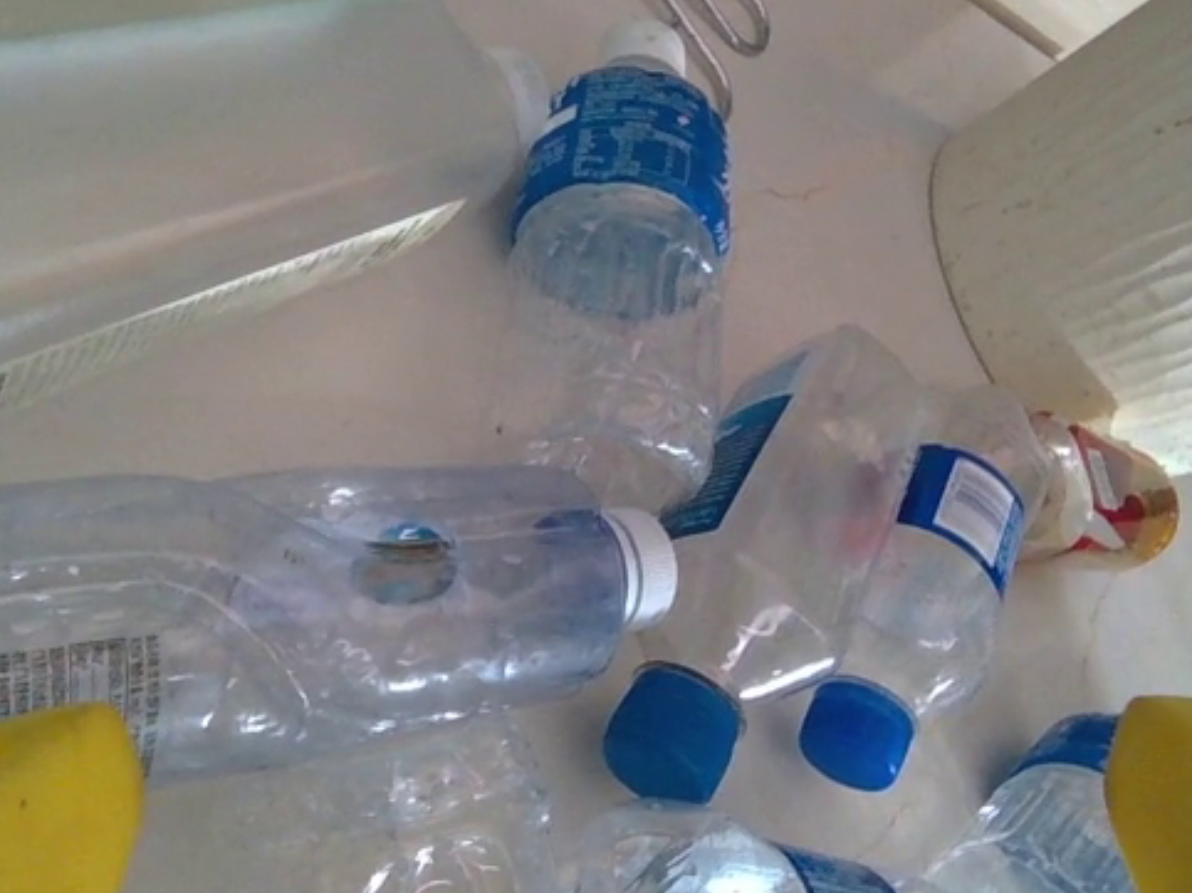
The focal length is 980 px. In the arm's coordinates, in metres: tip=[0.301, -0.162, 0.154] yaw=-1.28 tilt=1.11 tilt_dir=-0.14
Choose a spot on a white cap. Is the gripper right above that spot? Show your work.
White cap: pixel (644, 540)
Spot straight below the gripper: (164, 837)
Error right in the picture ≈ 0.087 m
Error up in the picture ≈ 0.069 m
Picture right, in the arm's axes = (cos(yaw), sin(yaw)) = (cos(-1.28), sin(-1.28)) = (0.287, -0.958)
Picture up, in the arm's axes = (-sin(yaw), cos(yaw)) = (0.958, 0.287)
Move = error right × picture right + error up × picture up = 0.087 × (0.287, -0.958) + 0.069 × (0.958, 0.287) = (0.091, -0.064) m
Goal = tip + move = (0.301, -0.162) + (0.091, -0.064) = (0.392, -0.226) m
Length of the move = √(0.091² + (-0.064)²) = 0.111 m
Lined up (within 0.02 m)? 0.111 ≥ 0.02, so no
